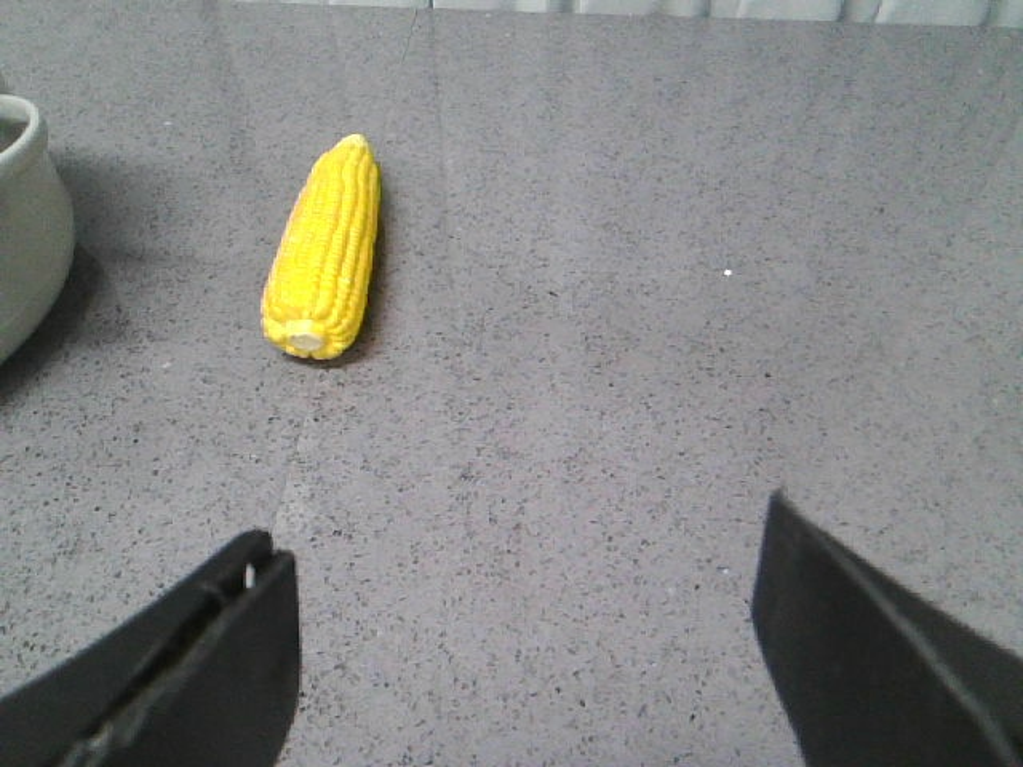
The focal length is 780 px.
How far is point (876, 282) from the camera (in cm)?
46.7
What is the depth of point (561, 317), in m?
0.45
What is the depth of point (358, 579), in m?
0.34
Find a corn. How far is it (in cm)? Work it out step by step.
Pixel: (317, 283)
Opposite edges: (284, 234), (371, 256)
Size in pixels = sqrt((371 - 284)^2 + (256 - 234)^2) = 90 px
Real size ≈ 4.6 cm
Depth = focal length * real size / size in pixels = 780 * 4.6 / 90 = 39.9 cm
